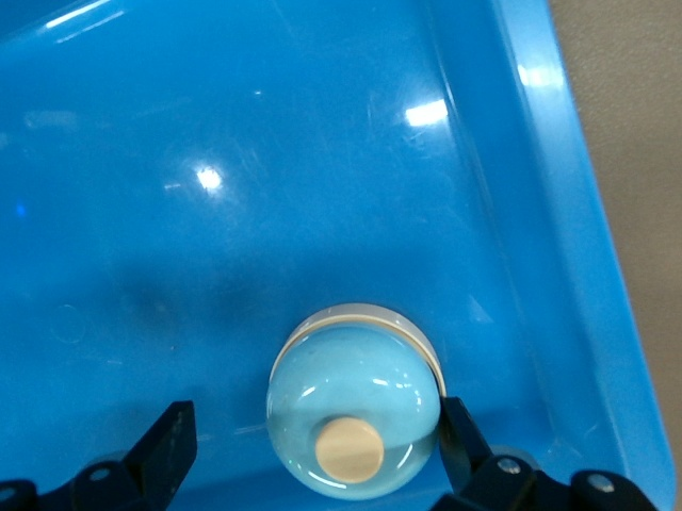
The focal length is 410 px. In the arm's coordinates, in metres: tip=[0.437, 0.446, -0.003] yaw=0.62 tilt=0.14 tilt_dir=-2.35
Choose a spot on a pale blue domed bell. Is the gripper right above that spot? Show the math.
Pale blue domed bell: pixel (353, 418)
Where the gripper would land: (316, 407)
Offset right in the image: about 0.020 m
Offset up in the image: about 0.018 m, after correcting for the viewing angle (in raw pixels, the point is below the landing spot)
Image right, in the arm's axes = (cos(yaw), sin(yaw)) = (cos(0.62), sin(0.62)) = (0.814, 0.581)
Image up, in the arm's axes = (-sin(yaw), cos(yaw)) = (-0.581, 0.814)
Move = offset right * image right + offset up * image up = 0.020 * (0.814, 0.581) + 0.018 * (-0.581, 0.814) = (0.006, 0.026) m
Goal = tip + move = (0.437, 0.446) + (0.006, 0.026) = (0.443, 0.472) m
Distance to move = sqrt(0.006^2 + 0.026^2) = 0.027 m
Lined up (within 0.02 m)? 0.027 >= 0.02, so no
